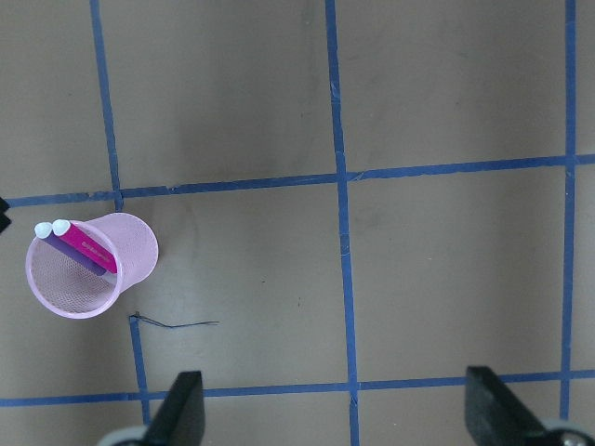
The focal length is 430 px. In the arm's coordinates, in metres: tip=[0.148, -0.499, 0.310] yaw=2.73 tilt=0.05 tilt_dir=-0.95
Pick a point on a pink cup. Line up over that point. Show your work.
Pink cup: at (69, 290)
Going straight down, the gripper lands at: (324, 251)
Error right in the picture ≈ -0.254 m
Error up in the picture ≈ -0.026 m
Picture right, in the arm's axes = (cos(yaw), sin(yaw)) = (cos(2.73), sin(2.73)) = (-0.916, 0.400)
Picture up, in the arm's axes = (-sin(yaw), cos(yaw)) = (-0.400, -0.916)
Move = error right * picture right + error up * picture up = -0.254 * (-0.916, 0.400) + (-0.026) * (-0.400, -0.916) = (0.243, -0.078) m
New position = tip + move = (0.148, -0.499) + (0.243, -0.078) = (0.391, -0.577) m
Length of the move = sqrt(0.243^2 + (-0.078)^2) = 0.255 m
Lined up already (within 0.02 m)? 0.255 >= 0.02, so no
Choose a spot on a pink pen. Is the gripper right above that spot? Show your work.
Pink pen: at (65, 229)
Going straight down, the gripper lands at: (324, 251)
Error right in the picture ≈ -0.219 m
Error up in the picture ≈ 0.040 m
Picture right, in the arm's axes = (cos(yaw), sin(yaw)) = (cos(2.73), sin(2.73)) = (-0.916, 0.400)
Picture up, in the arm's axes = (-sin(yaw), cos(yaw)) = (-0.400, -0.916)
Move = error right * picture right + error up * picture up = -0.219 * (-0.916, 0.400) + 0.040 * (-0.400, -0.916) = (0.185, -0.124) m
New position = tip + move = (0.148, -0.499) + (0.185, -0.124) = (0.333, -0.623) m
Length of the move = sqrt(0.185^2 + (-0.124)^2) = 0.223 m
Lined up (within 0.02 m)? 0.223 >= 0.02, so no
